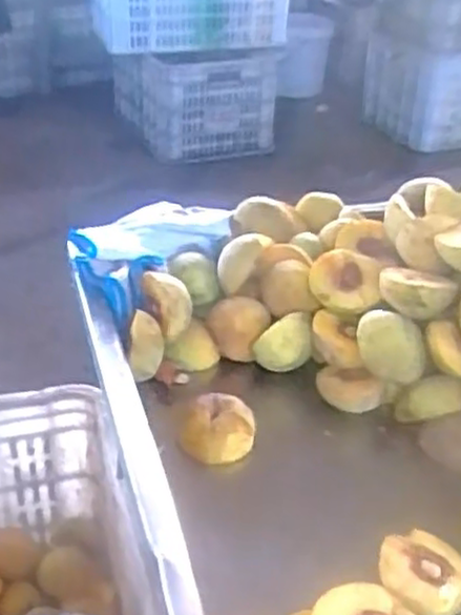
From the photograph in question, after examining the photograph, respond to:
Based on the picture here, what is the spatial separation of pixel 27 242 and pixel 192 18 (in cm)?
98.4

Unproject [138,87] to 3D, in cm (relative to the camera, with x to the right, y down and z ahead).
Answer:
(-29.3, -69.4, 244.8)

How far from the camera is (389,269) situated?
66.4 centimetres

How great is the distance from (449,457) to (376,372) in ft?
0.29

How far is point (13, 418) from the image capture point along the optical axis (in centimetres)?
84.3

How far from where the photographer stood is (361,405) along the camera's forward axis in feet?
2.15

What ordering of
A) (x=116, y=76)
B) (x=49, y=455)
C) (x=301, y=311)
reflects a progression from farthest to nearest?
(x=116, y=76), (x=49, y=455), (x=301, y=311)

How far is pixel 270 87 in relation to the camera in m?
2.53

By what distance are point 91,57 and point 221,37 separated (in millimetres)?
648

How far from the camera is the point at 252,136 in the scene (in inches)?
94.26

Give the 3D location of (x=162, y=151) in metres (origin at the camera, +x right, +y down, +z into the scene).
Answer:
(-0.204, -0.465, 2.315)

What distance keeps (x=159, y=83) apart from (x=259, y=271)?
177.2 cm

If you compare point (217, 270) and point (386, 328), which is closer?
point (386, 328)

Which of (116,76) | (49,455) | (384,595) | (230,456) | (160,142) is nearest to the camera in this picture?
(384,595)

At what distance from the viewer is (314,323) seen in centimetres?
66.8

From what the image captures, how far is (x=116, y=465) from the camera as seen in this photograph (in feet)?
2.39

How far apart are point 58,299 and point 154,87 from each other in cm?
92.2

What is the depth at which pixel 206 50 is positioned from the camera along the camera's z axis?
2354 mm

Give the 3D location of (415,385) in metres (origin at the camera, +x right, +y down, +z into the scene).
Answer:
(0.149, 0.063, 0.634)

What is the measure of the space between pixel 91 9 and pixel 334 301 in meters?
2.11

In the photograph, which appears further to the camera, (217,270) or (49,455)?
(49,455)

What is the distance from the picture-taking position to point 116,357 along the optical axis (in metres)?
0.62

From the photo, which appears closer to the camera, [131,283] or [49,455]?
[131,283]
